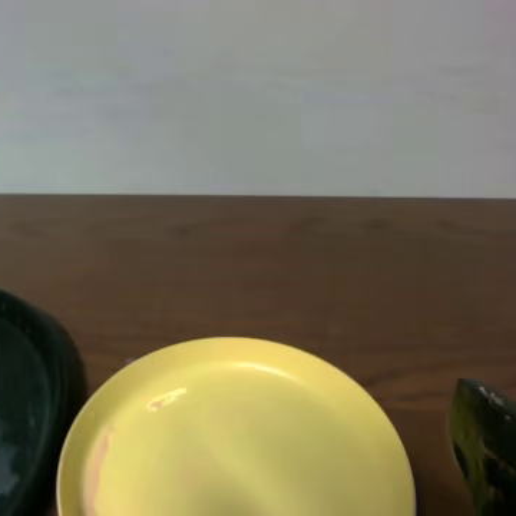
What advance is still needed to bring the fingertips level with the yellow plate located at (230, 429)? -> around 148 millimeters
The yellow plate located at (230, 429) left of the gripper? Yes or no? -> no
